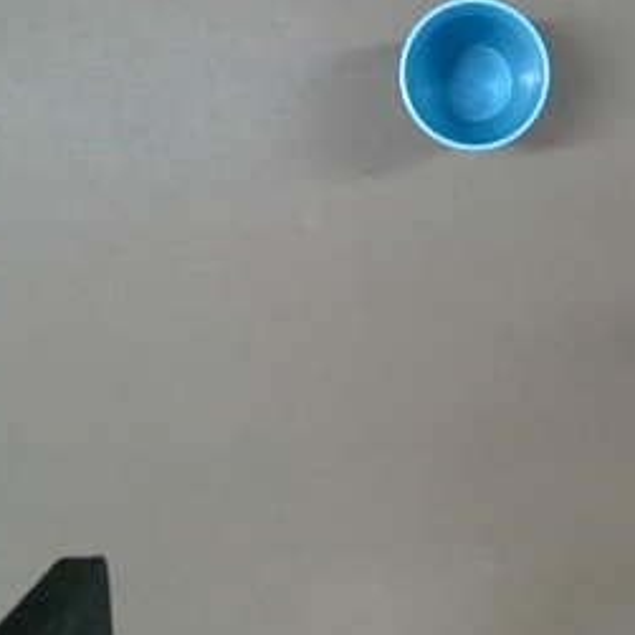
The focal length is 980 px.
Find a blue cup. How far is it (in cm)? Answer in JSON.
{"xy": [471, 56], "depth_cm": 59.0}
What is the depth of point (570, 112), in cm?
61.1
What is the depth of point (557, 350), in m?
0.628
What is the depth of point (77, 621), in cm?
13.8
